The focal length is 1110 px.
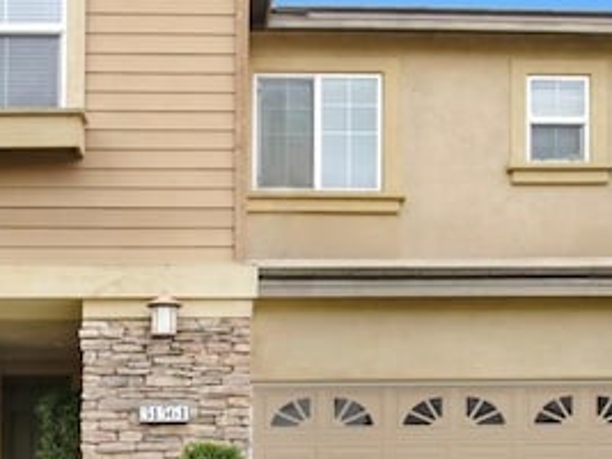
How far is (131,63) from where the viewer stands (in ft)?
30.4

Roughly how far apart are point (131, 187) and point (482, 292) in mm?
3434

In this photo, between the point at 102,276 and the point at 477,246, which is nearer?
the point at 102,276

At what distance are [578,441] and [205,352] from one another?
3.90m

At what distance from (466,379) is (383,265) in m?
1.69

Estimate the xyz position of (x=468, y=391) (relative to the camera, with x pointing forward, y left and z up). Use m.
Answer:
(10.67, -1.53, -1.53)

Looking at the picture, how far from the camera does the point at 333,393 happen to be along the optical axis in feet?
34.3

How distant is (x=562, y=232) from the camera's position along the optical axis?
12216 mm

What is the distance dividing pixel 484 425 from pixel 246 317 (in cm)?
283

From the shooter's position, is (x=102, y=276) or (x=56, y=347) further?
(x=56, y=347)

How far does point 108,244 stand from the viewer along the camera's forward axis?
9102 millimetres

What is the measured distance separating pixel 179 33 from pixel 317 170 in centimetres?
304

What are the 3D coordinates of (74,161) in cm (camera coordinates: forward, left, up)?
(909, 192, 56)

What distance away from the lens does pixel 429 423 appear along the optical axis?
10.6 m

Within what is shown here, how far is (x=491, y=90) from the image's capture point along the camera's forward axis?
40.5ft

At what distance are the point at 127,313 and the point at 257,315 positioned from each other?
5.36 ft

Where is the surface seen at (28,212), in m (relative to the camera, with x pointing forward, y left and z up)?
(9.05, 2.30, 0.14)

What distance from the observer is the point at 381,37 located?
12.1m

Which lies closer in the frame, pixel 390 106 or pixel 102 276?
pixel 102 276

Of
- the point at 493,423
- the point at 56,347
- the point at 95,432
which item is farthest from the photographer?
the point at 56,347

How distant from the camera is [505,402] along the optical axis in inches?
422

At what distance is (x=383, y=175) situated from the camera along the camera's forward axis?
12.0 meters

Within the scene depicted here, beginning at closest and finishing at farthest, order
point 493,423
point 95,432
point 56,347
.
point 95,432
point 493,423
point 56,347
